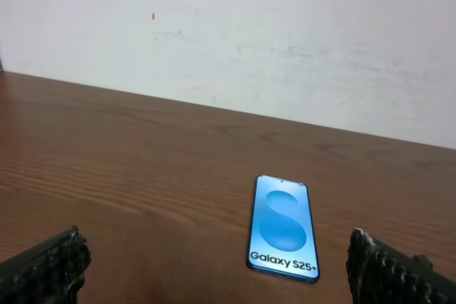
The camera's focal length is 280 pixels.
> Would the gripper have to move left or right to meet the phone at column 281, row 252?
right
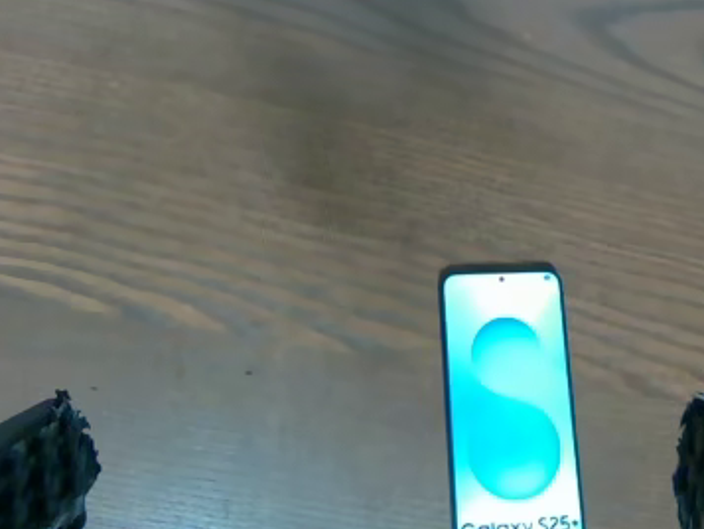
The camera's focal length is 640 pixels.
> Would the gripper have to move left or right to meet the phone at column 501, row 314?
right
